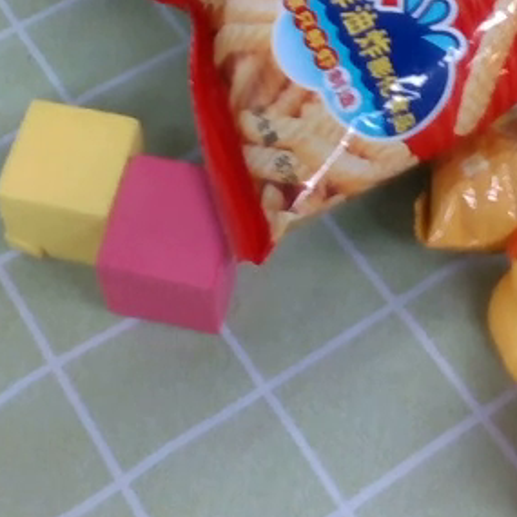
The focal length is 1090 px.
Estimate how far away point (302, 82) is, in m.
0.320
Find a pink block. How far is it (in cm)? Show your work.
Pixel: (165, 265)
Edge pixels: (156, 320), (187, 163)
Apparent span = sqrt((187 - 156)^2 + (320 - 163)^2) = 160 px
Physical span ≈ 5.0 cm
Depth = focal length * physical span / apparent span = 1090 * 5.0 / 160 = 34.1 cm
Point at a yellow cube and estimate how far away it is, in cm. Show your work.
Pixel: (68, 156)
Edge pixels: (32, 253), (93, 109)
Apparent span = sqrt((93 - 32)^2 + (253 - 109)^2) = 156 px
Physical span ≈ 5.1 cm
Depth = focal length * physical span / apparent span = 1090 * 5.1 / 156 = 35.6 cm
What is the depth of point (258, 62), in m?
0.323
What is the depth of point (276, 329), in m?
0.342
